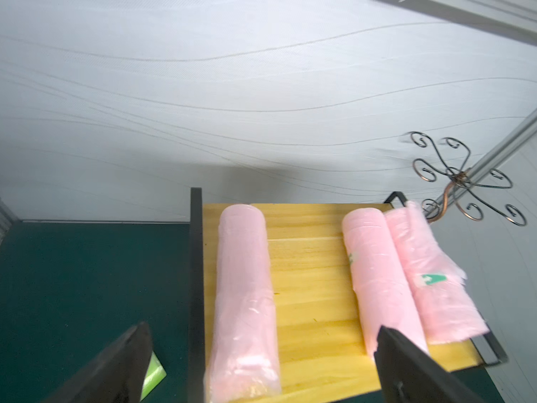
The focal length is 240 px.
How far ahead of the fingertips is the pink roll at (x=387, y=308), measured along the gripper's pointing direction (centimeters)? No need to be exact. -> The forward offset of the pink roll at (x=387, y=308) from the gripper's fingertips along the gripper's axis is 9 centimeters.
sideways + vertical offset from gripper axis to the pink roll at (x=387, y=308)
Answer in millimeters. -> The alignment correction needed for the pink roll at (x=387, y=308) in the end effector's frame is 110 millimeters right and 85 millimeters down.
